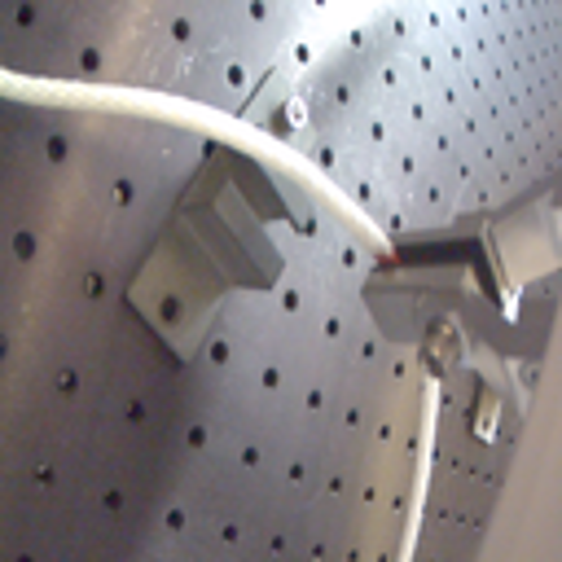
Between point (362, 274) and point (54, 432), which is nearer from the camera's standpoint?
point (54, 432)

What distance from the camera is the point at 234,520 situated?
0.18 meters

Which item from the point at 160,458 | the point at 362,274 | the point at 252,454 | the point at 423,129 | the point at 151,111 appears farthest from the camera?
the point at 423,129

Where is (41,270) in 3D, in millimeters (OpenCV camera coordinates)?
(-77, -3, 133)

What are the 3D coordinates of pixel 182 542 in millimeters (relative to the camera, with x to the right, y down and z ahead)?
(-40, 74, 164)

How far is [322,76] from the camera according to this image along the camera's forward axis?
0.20 m

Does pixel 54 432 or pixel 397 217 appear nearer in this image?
pixel 54 432

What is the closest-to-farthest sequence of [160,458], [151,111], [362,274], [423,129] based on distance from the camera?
[151,111]
[160,458]
[362,274]
[423,129]

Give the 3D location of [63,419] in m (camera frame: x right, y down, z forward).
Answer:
(-0.073, 0.033, 0.138)

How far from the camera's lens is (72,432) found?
0.458 feet

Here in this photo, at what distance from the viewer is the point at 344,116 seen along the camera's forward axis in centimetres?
20.6

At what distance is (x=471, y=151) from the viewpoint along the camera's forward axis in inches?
10.68

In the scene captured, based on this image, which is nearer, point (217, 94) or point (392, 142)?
point (217, 94)

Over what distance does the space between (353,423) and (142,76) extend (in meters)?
0.15

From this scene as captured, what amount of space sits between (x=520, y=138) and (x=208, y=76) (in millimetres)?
257

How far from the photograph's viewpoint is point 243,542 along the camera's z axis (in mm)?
180

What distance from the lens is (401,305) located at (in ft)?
0.39

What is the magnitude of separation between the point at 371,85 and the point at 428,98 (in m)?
0.05

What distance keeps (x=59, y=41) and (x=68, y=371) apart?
8.2 centimetres

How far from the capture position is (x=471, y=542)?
292 millimetres

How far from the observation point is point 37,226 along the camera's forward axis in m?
0.13

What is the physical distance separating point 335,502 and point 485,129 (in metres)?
0.20

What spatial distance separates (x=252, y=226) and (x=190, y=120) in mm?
36
